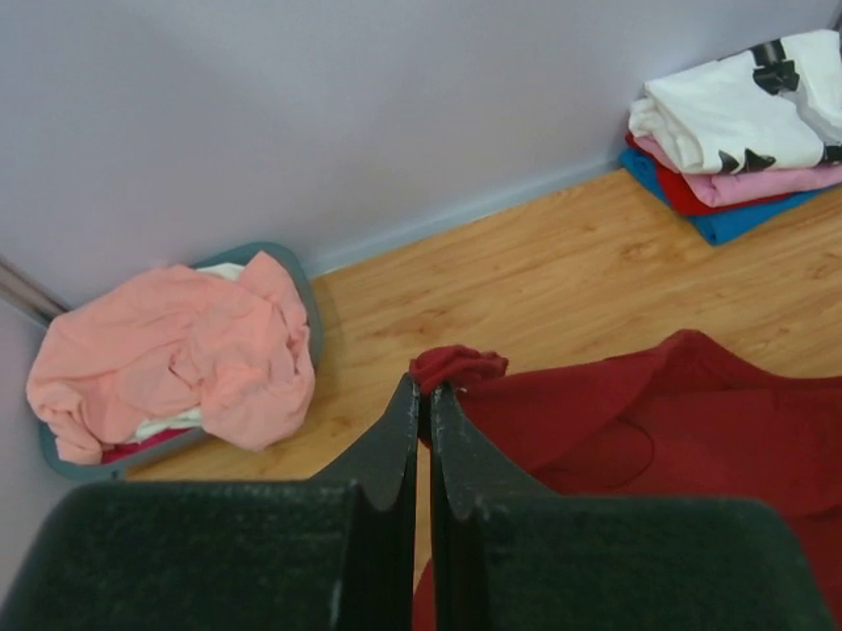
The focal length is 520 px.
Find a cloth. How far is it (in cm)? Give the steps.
Location: (182, 338)
Endpoints: (27, 386), (306, 343)
Size in the image = sqrt((306 - 27)**2 + (386 - 343)**2) = 282 px
Real size ~ 34.1 cm
Depth = focal length * real size / size in the image = 520 * 34.1 / 282 = 62.9 cm
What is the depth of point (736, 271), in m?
0.676
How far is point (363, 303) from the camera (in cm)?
73.8
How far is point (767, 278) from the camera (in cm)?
66.4
